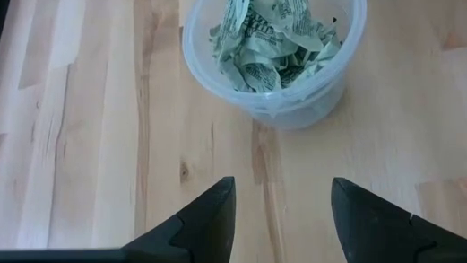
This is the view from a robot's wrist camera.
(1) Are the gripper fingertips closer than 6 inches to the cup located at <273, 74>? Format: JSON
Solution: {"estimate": true}
